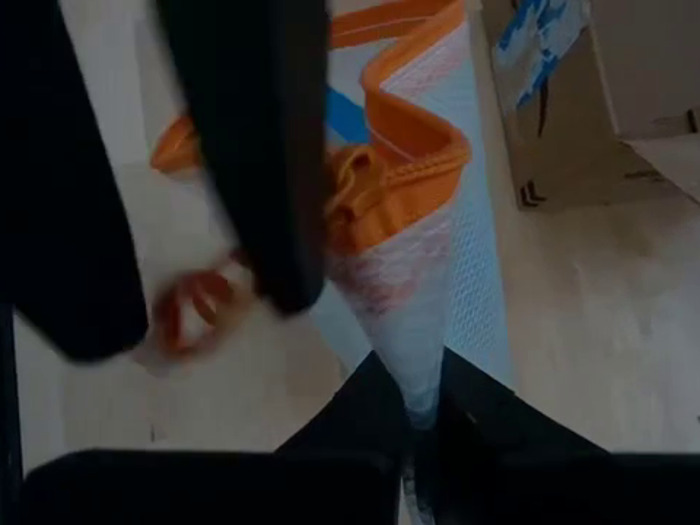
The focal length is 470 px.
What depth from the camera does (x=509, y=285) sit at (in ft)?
1.31

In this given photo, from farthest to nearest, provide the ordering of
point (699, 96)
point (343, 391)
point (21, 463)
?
point (21, 463)
point (699, 96)
point (343, 391)

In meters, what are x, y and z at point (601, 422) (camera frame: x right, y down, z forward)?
(0.207, 0.131, 0.381)

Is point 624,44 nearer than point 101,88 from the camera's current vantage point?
Yes

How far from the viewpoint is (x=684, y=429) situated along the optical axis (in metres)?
0.38

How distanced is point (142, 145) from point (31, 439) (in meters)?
0.25

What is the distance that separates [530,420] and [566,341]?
1.205ft

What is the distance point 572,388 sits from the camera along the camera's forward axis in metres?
0.39

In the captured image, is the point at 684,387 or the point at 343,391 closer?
the point at 343,391

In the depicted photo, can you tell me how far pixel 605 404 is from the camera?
38.4cm

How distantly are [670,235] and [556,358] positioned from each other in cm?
15.6

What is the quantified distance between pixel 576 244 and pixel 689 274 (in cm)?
10.5

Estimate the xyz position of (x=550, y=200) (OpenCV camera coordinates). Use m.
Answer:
(0.163, -0.050, 0.380)

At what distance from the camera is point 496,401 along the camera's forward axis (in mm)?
69

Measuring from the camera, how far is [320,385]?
0.38m

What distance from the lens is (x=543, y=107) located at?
347 mm

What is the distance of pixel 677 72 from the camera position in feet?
0.82
